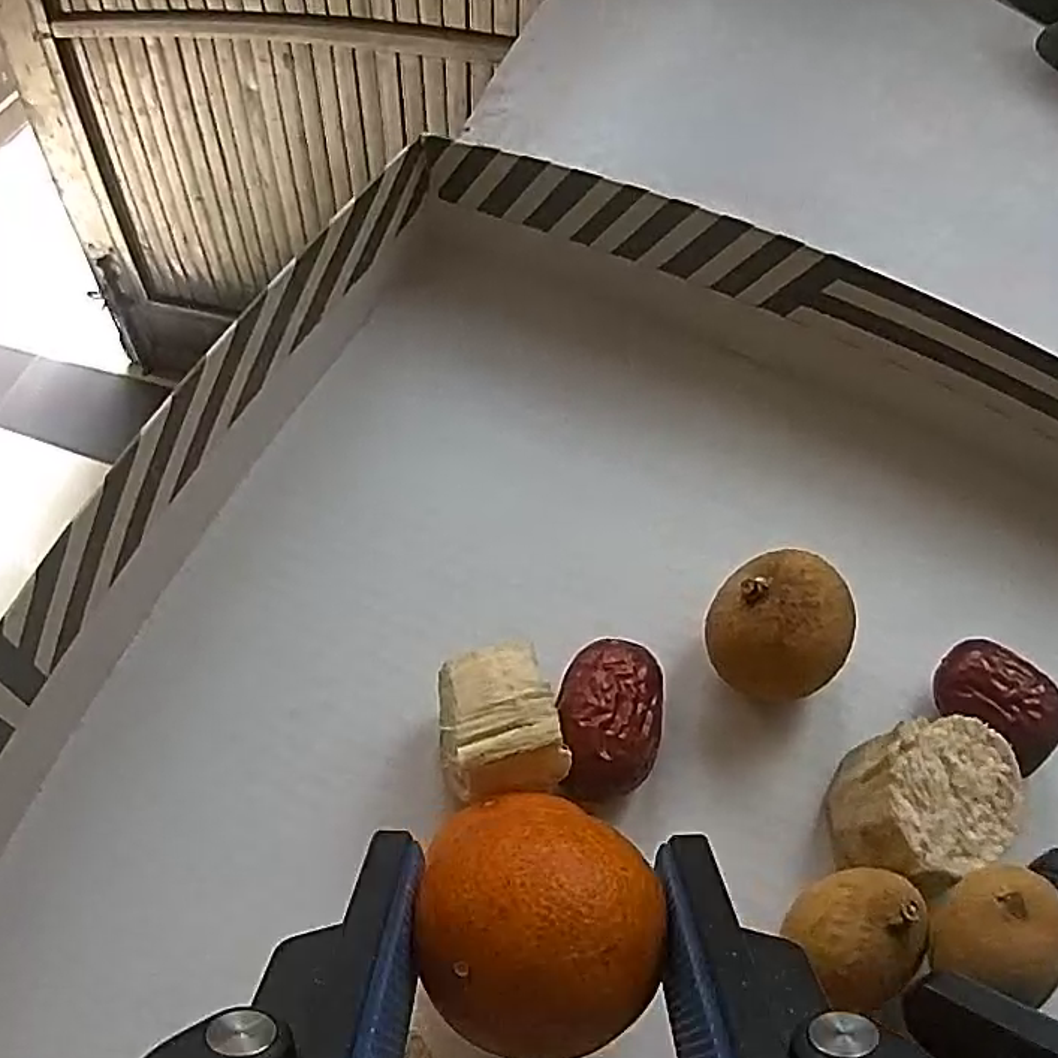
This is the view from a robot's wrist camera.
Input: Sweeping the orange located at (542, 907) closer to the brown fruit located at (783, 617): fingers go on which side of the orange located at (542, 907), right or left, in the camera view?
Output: left
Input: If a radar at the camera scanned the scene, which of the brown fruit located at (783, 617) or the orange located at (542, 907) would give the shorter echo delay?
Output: the orange
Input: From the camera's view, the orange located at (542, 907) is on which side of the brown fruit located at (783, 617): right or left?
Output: left
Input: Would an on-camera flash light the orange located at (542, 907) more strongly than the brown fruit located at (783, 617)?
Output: yes
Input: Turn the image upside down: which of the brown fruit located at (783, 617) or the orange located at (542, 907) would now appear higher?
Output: the orange
